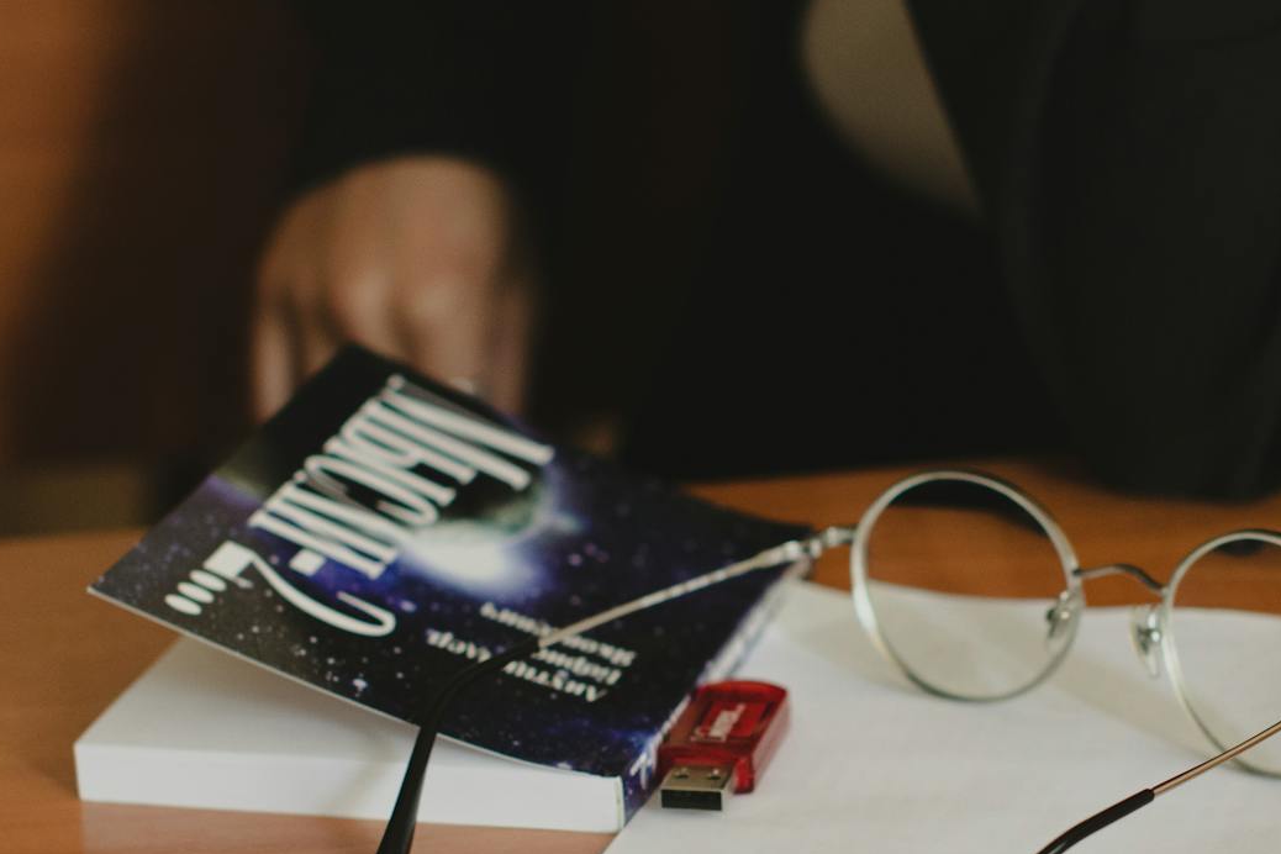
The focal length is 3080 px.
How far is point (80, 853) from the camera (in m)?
0.645
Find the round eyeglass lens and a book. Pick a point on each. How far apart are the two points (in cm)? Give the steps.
Round eyeglass lens: pixel (1266, 647), depth ≈ 69.9 cm
Book: pixel (417, 604), depth ≈ 68.5 cm
Difference in the image plane ≈ 19.1 cm
Depth difference = 69.9 - 68.5 = 1.4 cm
Distance = sqrt(difference in the image plane^2 + depth difference^2) = sqrt(19.1^2 + 1.4^2) = 19.2 cm
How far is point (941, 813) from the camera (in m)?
0.641
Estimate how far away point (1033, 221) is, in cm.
80.8
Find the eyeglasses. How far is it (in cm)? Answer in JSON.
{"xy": [1017, 628], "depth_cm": 72.1}
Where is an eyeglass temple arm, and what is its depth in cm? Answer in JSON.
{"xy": [1074, 836], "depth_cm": 60.2}
